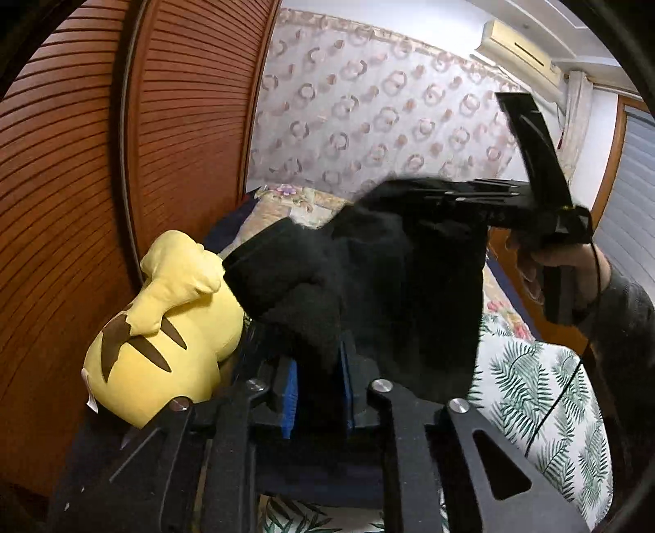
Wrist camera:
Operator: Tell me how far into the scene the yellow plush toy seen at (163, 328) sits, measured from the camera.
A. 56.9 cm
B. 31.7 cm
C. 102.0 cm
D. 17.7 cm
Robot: B
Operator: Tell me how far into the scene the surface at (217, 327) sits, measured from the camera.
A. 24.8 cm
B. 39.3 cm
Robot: B
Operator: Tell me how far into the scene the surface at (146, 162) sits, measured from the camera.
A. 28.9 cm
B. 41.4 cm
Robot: B
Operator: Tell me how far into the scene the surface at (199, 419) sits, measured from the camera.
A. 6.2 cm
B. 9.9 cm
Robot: A
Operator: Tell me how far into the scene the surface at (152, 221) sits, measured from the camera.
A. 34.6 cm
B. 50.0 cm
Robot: B
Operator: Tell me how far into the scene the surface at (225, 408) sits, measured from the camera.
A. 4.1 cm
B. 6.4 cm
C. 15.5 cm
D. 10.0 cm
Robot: B
